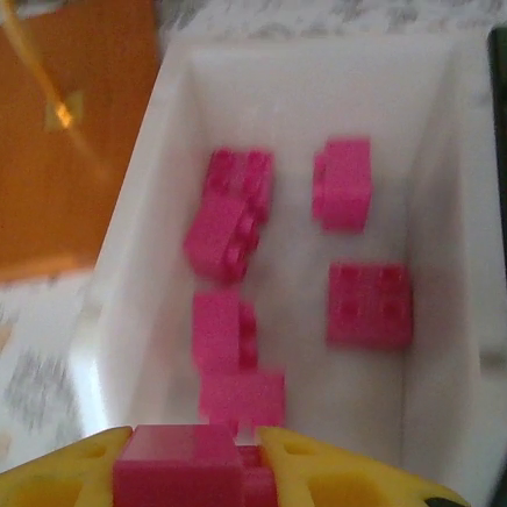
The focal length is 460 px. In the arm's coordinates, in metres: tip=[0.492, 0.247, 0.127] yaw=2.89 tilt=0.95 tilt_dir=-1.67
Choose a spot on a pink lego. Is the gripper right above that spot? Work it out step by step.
Pink lego: pixel (169, 494)
Where the gripper would land: (195, 451)
Offset right in the picture ≈ 0.002 m
Offset up in the picture ≈ -0.010 m
Picture right, in the arm's axes = (cos(yaw), sin(yaw)) = (cos(2.89), sin(2.89)) = (-0.969, 0.249)
Picture up, in the arm's axes = (-sin(yaw), cos(yaw)) = (-0.249, -0.969)
Move = offset right × picture right + offset up × picture up = 0.002 × (-0.969, 0.249) + (-0.010) × (-0.249, -0.969) = (0.001, 0.010) m
New position = tip + move = (0.492, 0.247) + (0.001, 0.010) = (0.493, 0.257) m
Length of the move = √(0.001² + 0.010²) = 0.010 m
Lined up (within 0.02 m)? 0.010 < 0.02, so yes
